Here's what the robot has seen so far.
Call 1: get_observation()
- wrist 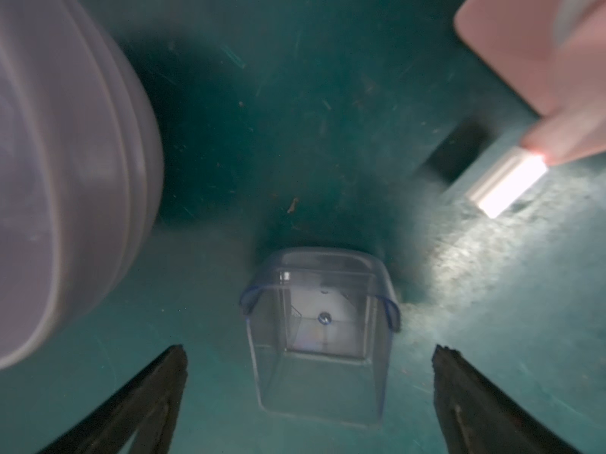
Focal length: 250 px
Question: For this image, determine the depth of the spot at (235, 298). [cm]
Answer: 12.7 cm

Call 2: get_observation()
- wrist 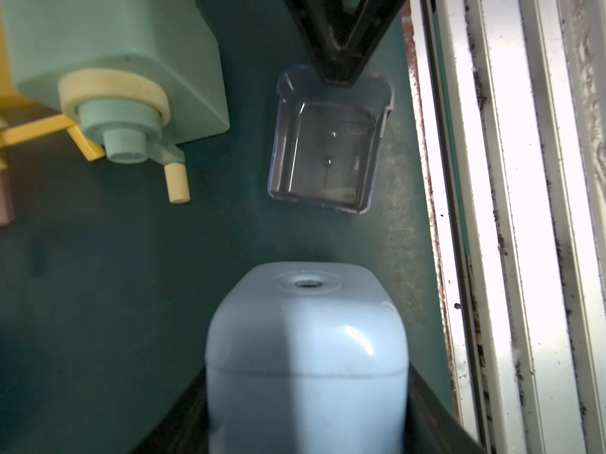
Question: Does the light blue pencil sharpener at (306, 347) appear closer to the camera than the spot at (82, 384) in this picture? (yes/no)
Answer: Yes

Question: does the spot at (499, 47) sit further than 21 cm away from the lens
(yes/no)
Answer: No

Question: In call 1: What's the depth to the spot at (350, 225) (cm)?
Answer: 10.5 cm

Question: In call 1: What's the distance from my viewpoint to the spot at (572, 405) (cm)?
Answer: 10.9 cm

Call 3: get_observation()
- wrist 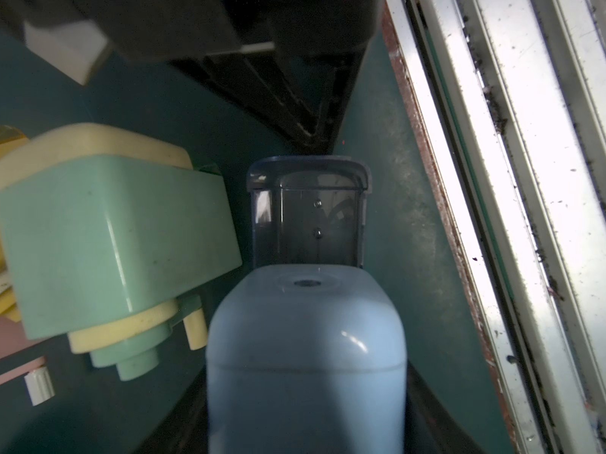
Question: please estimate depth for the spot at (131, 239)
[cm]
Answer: 8.2 cm

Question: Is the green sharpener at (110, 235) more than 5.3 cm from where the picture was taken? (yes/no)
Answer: Yes

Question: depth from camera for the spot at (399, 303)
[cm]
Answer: 13.1 cm

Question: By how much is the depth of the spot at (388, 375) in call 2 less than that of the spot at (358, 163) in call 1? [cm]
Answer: 2.9 cm

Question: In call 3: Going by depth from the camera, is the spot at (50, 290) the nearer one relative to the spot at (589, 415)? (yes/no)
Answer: Yes

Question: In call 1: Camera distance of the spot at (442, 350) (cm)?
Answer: 8.4 cm

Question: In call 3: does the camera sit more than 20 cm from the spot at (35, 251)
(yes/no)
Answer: No

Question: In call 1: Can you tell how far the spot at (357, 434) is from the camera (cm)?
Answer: 13.9 cm

